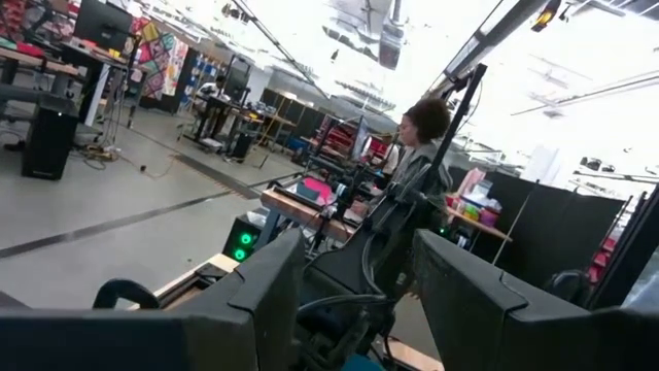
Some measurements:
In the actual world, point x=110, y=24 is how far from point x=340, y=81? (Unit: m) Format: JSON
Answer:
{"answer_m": 3.13}
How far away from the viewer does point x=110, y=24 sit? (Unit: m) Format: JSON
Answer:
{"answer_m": 3.56}
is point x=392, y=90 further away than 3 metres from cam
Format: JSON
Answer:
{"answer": true}
